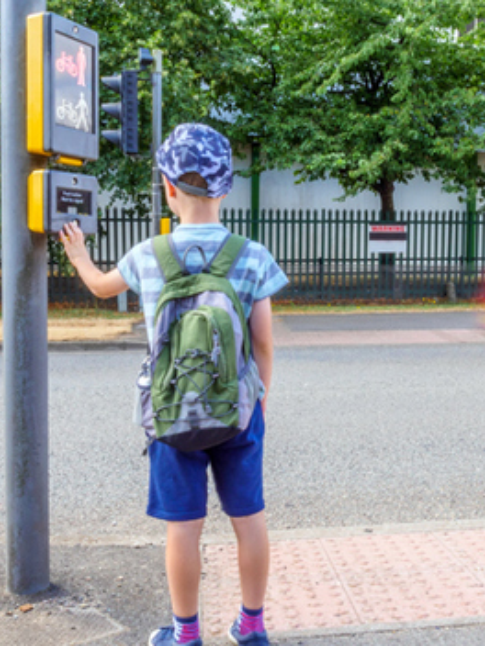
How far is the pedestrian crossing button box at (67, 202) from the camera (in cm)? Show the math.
Edges: (27, 202), (97, 202)
Actual span: about 25.8 cm
Span in pixels = 97 - 27 = 70 px
Focal length: about 880 px
Distance from the camera = focal length * actual span / span in pixels = 880 * 25.8 / 70 = 324.3 cm
